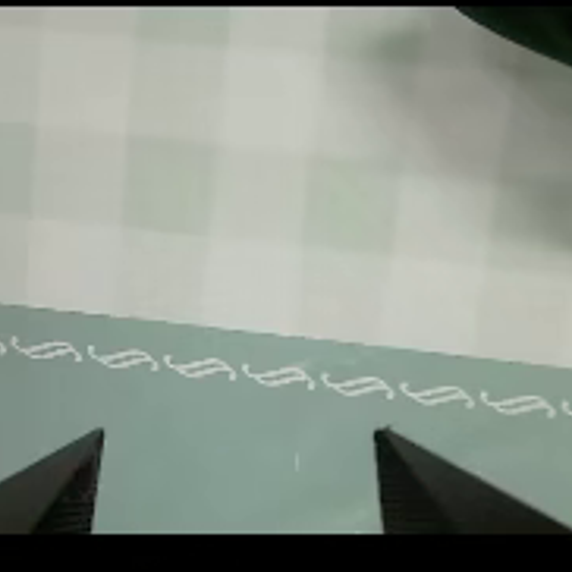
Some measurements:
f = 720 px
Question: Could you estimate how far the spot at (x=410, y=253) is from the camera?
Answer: 32.1 cm

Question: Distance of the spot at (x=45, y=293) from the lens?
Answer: 32.1 cm

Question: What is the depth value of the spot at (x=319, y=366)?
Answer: 32.8 cm

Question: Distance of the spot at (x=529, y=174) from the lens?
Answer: 31.9 cm

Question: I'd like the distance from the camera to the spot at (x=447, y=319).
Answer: 32.6 cm

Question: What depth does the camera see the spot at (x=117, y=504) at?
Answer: 33.6 cm

